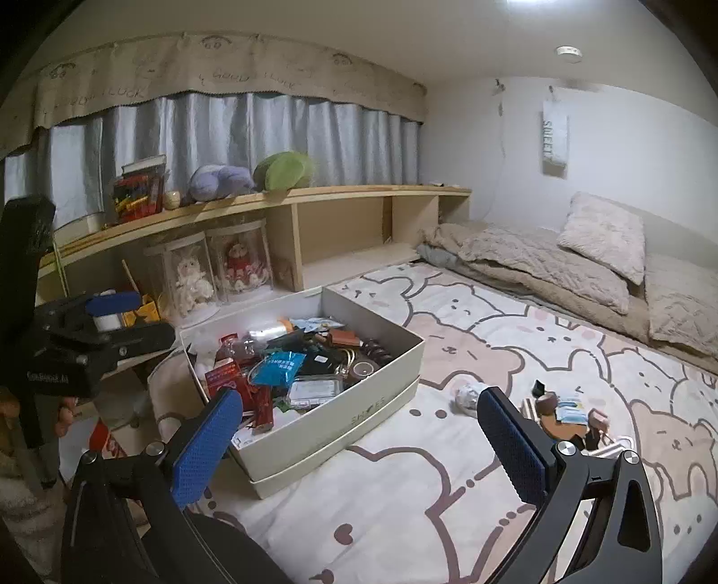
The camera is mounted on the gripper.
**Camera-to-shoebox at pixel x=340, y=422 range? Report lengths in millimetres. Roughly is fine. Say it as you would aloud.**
Three hundred twenty-five millimetres

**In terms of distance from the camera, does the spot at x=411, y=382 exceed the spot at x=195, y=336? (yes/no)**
Yes

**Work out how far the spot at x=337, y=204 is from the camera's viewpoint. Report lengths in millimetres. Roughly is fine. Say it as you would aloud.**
One thousand sixty millimetres

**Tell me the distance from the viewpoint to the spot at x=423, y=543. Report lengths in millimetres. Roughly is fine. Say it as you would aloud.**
Two hundred twenty-two millimetres

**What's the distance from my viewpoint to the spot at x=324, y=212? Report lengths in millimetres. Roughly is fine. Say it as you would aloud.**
One thousand thirty millimetres

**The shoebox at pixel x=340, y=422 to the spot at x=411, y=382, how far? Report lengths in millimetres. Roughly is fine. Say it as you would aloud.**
One hundred fifty-two millimetres

